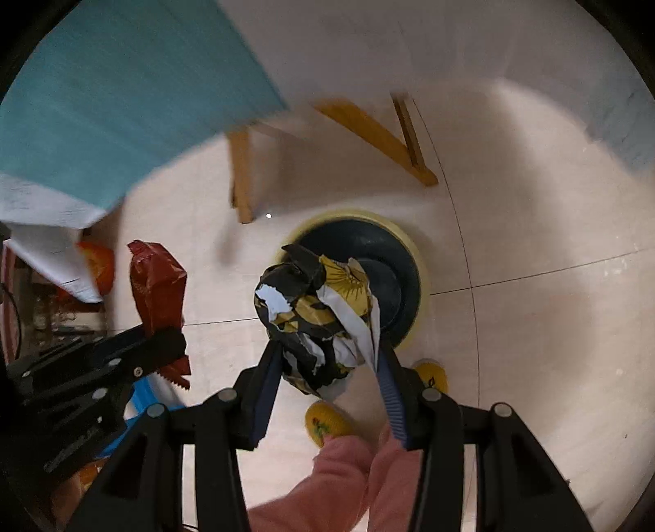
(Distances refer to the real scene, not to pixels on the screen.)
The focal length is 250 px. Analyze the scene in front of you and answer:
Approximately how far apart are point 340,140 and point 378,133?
310mm

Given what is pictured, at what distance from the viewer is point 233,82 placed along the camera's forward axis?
0.09 meters

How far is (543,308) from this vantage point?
1.532 feet

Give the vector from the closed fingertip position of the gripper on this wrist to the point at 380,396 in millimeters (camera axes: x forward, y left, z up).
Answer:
(434, -126, -244)

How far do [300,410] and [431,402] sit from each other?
630 millimetres

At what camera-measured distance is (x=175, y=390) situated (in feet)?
2.38

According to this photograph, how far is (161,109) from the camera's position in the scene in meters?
0.10

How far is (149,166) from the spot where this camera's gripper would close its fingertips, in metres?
0.19

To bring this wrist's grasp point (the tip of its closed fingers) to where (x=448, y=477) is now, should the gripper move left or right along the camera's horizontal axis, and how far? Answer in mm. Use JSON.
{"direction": "right", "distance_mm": 28}

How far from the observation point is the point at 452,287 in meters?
0.54

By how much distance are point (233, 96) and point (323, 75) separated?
0.05 metres

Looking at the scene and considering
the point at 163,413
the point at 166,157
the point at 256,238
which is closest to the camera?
the point at 163,413

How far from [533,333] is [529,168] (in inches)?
18.15

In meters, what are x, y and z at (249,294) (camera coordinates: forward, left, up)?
(0.670, 0.216, -0.034)

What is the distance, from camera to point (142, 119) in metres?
0.10

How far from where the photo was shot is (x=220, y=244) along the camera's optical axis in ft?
2.33

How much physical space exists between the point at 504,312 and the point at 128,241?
1418 millimetres

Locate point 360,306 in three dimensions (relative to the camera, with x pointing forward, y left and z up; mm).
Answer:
(121, -16, -12)

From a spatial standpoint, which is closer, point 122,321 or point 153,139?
point 153,139

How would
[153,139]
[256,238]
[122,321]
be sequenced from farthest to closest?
[122,321] > [256,238] > [153,139]

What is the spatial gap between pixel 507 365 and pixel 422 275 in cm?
41.5

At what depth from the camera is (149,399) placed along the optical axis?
0.61 metres

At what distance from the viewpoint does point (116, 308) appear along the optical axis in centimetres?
86.8

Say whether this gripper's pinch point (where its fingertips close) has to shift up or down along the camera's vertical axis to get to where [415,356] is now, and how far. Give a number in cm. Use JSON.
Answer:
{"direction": "down", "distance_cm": 14.0}

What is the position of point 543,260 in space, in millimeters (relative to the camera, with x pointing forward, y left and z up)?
(475, -563, 58)

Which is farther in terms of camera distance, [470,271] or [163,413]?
[470,271]

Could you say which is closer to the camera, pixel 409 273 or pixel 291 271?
pixel 291 271
